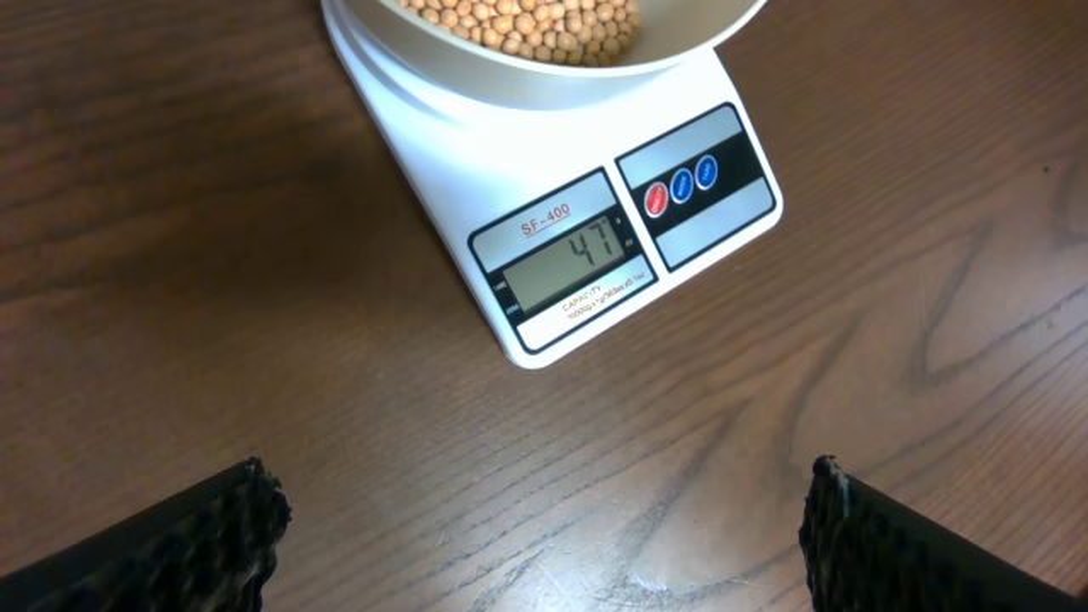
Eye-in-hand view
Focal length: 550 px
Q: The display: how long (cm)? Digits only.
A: 5.1
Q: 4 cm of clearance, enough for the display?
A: Yep
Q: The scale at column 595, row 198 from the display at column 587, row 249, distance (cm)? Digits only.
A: 2.2
